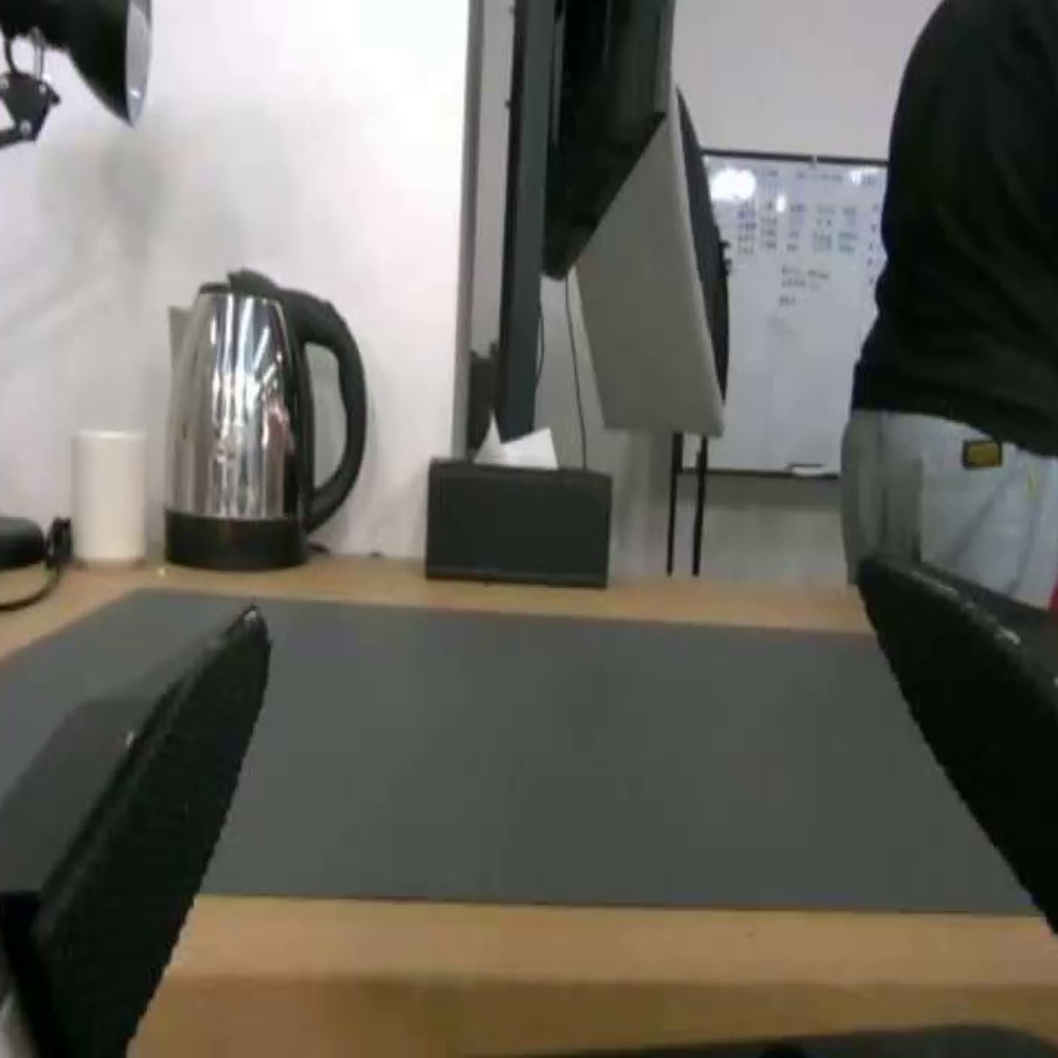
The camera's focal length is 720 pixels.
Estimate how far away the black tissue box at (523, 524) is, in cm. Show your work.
Actual span ~ 19.6 cm
Edge pixels: (428, 519), (610, 529)
Apparent span = sqrt((610 - 428)**2 + (529 - 519)**2) = 182 px
Depth = focal length * actual span / apparent span = 720 * 19.6 / 182 = 77.5 cm
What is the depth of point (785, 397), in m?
2.845
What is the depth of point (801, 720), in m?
0.426
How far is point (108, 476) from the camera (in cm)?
67.0
